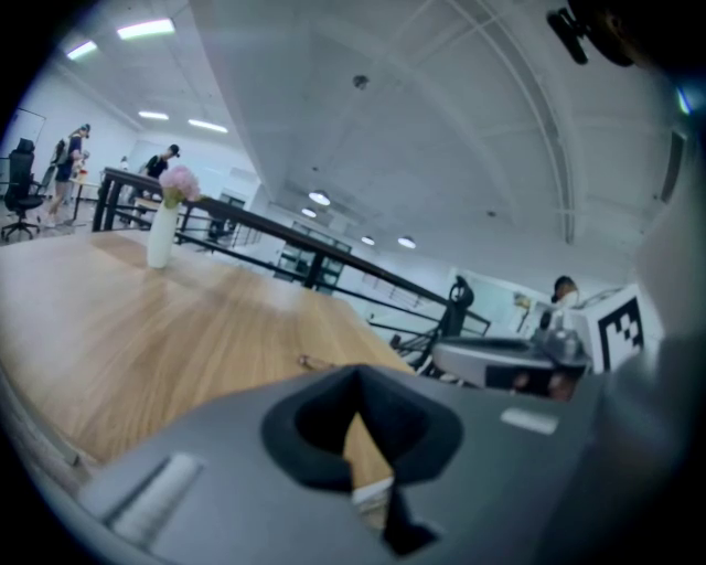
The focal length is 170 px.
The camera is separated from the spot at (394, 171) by 3.42 metres.
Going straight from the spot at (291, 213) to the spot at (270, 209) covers 0.89 metres.
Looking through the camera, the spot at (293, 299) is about 0.60 metres away.
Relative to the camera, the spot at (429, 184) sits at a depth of 3.41 metres.
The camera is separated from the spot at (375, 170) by 3.58 metres.
